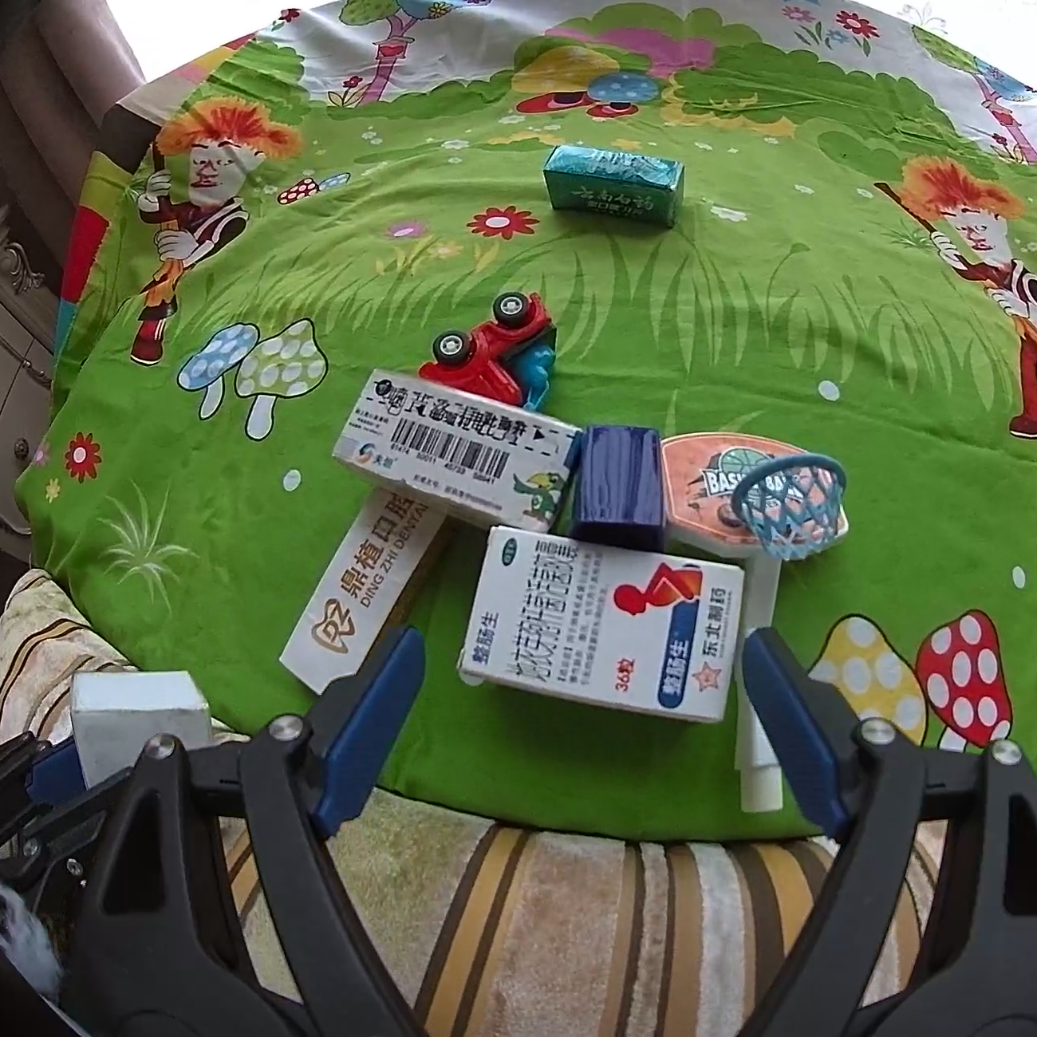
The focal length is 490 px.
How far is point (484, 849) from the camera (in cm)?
11.4
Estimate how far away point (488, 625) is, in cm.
11.8
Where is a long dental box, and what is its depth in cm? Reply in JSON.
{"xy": [362, 586], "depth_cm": 14.8}
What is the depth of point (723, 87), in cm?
28.4
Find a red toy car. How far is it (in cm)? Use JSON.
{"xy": [494, 351], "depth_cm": 16.4}
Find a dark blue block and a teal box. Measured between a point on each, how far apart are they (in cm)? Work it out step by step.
Dark blue block: at (617, 486), depth ≈ 12.3 cm
Teal box: at (613, 187), depth ≈ 21.4 cm
Offset across the image ≈ 15.4 cm
Depth offset = 21.4 - 12.3 = 9.1 cm
Total distance = √(offset across the image² + depth offset²) = √(15.4² + 9.1²) = 17.9 cm
